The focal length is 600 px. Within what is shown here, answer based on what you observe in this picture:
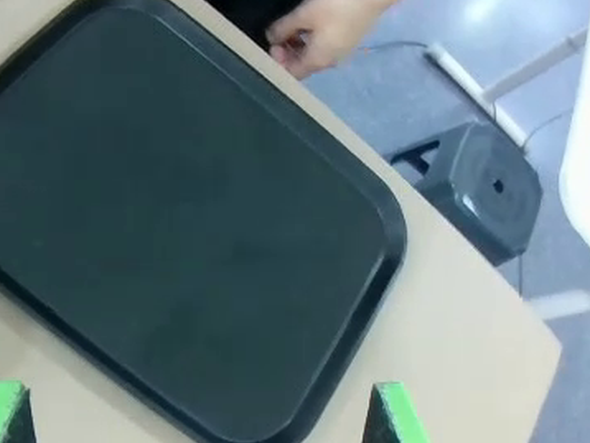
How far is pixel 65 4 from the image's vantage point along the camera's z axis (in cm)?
43.7

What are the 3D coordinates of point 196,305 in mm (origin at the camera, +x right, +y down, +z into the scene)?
(-69, 60, 415)

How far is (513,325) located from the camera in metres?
0.562

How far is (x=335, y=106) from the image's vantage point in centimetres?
169.1

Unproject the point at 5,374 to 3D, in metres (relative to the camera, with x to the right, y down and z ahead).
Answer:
(-0.186, 0.100, 0.345)

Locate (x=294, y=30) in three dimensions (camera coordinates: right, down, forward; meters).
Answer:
(0.003, -0.189, 0.571)

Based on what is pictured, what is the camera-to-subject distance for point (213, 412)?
399mm

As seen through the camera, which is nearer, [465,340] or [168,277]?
[168,277]

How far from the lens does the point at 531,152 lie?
2.035 metres

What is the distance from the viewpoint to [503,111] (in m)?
2.023

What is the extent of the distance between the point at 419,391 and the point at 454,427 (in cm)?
5.3

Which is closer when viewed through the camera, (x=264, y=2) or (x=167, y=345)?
(x=167, y=345)

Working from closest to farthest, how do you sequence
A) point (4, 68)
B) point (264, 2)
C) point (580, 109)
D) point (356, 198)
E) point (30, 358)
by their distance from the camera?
point (30, 358)
point (4, 68)
point (356, 198)
point (264, 2)
point (580, 109)

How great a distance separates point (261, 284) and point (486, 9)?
2153 mm

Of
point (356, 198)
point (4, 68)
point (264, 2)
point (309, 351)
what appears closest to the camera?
point (4, 68)

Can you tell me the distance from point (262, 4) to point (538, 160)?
1713 millimetres

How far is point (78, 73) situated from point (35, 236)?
0.439ft

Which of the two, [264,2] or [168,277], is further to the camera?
[264,2]

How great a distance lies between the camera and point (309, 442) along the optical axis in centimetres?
43.0

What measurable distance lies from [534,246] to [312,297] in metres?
1.654

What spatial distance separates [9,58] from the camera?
1.272 ft

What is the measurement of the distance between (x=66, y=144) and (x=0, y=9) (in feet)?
0.434

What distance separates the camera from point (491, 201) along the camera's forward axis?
1.277m
